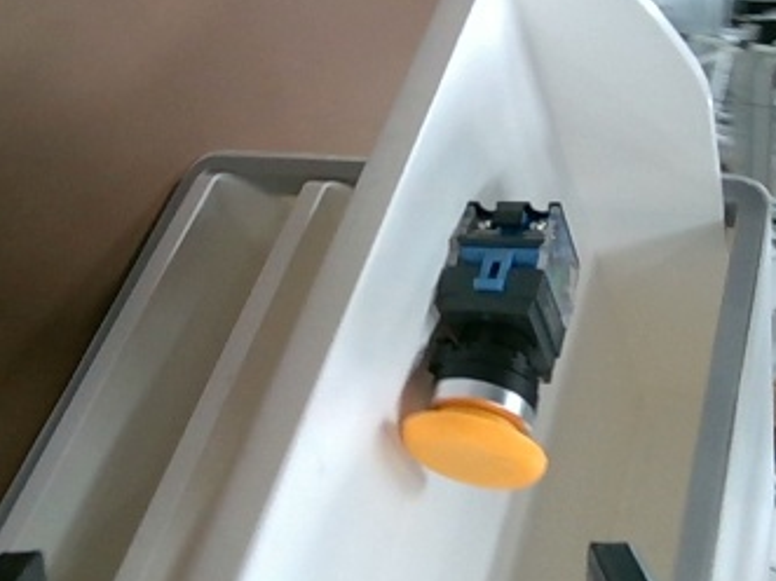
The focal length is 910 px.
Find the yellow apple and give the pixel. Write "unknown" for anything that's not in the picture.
unknown
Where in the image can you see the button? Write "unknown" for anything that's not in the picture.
<495, 338>
